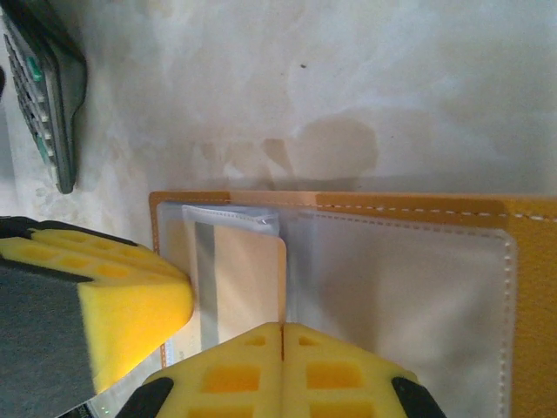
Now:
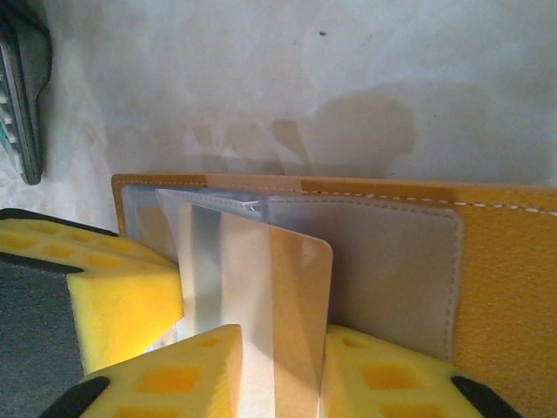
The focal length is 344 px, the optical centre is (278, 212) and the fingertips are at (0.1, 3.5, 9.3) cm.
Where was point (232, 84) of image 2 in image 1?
[232, 107]
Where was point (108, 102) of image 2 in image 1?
[131, 121]
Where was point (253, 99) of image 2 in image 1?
[249, 121]
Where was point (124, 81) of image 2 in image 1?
[145, 103]
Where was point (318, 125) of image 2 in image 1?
[301, 144]
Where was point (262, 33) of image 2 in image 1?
[256, 65]
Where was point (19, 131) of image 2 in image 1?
[56, 145]
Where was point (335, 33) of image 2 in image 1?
[313, 66]
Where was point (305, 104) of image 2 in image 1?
[290, 125]
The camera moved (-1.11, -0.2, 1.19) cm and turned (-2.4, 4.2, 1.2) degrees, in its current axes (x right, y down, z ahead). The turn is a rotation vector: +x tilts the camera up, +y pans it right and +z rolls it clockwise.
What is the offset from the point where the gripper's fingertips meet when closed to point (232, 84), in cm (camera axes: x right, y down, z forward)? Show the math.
In image 1: (232, 107)
Lens distortion: small
Without the rotation = (232, 107) rotated by (2.4, -4.2, -1.2) degrees = (203, 91)
Disparity in x = 203 - 232 = -29 px
Pixels from centre = 203 - 278 = -75 px
Depth = (focal length * move right - pixels from centre * move ahead) / disparity = (344 * (-1.11) - (-75) * 1.19) / (-29) = (-381.84 - (-89.25)) / (-29) = -292.59 / (-29) = 10.1 cm
Right of the camera = (x - centre x) * depth / focal length = (232 - 278) * 10.1 / 344 = -1.4 cm
Down from the camera = (y - centre y) * depth / focal length = (84 - 212) * 10.1 / 344 = -3.8 cm
From the fingertips = (right, down, depth) - fingertips = (-1.4, -3.8, 10.1) - (0.1, 3.5, 9.3) = (-1.5, -7.3, 0.8) cm
Is that point where the fingertips would close? no
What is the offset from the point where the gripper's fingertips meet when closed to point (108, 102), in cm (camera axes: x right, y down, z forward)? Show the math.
In image 1: (131, 121)
Lens distortion: small, but there's too little parallax to triangulate reliably
Depth ≈ 15.6 cm
Right of the camera = (x - centre x) * depth / focal length = (108 - 278) * 15.6 / 344 = -7.7 cm
Down from the camera = (y - centre y) * depth / focal length = (102 - 212) * 15.6 / 344 = -5.0 cm
From the fingertips = (right, down, depth) - fingertips = (-7.7, -5.0, 15.6) - (0.1, 3.5, 9.3) = (-7.8, -8.5, 6.3) cm
Is that point where the fingertips would close? no
